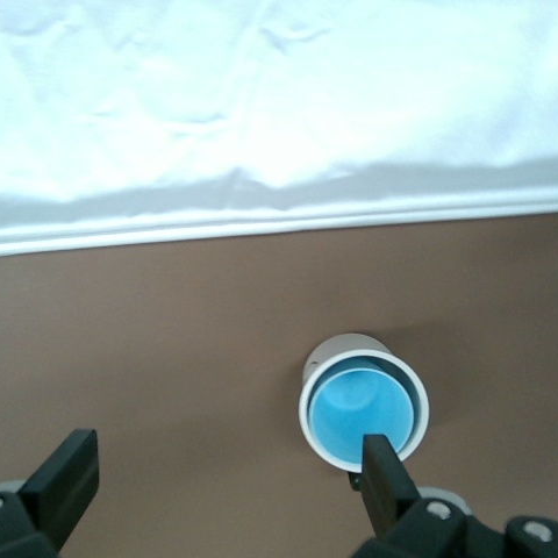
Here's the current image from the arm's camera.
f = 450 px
gripper advance to level with the cloth at column 233, row 105 (metres): 0.254
the blue cup at column 353, row 408 lateral side: right
